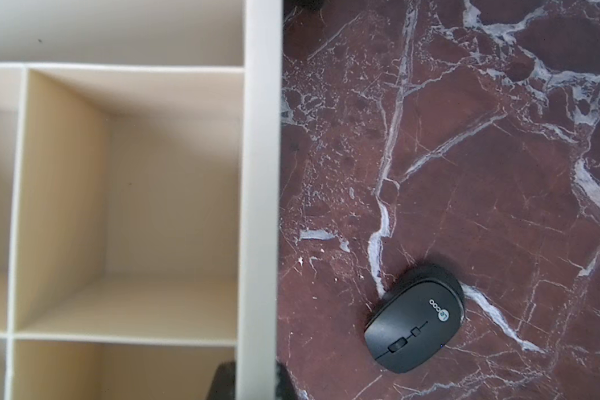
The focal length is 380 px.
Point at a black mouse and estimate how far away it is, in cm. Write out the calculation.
Location: (415, 324)
Edge pixels: (382, 365), (451, 274)
Size in pixels = √((451 − 382)² + (365 − 274)²) = 114 px
Actual size ≈ 9.8 cm
Distance = focal length × actual size / size in pixels = 380 × 9.8 / 114 = 32.7 cm
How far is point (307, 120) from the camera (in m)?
0.370
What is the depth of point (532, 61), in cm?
37.6
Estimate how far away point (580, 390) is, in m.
0.359
